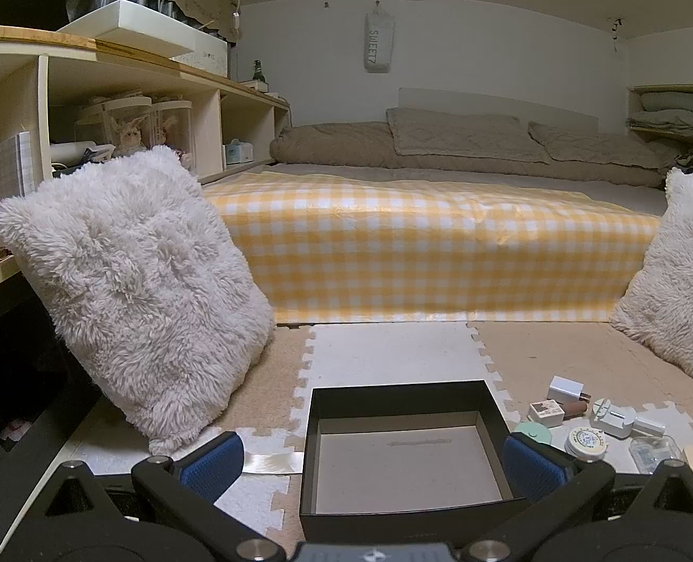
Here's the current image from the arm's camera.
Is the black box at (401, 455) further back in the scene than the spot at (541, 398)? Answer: No.
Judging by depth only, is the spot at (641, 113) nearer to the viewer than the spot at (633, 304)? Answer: No.
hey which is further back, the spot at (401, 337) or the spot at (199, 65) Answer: spot at (199, 65)
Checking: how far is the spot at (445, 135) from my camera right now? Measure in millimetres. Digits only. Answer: 1673
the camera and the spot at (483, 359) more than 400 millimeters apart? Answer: Yes.
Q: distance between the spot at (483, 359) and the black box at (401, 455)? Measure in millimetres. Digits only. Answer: 251
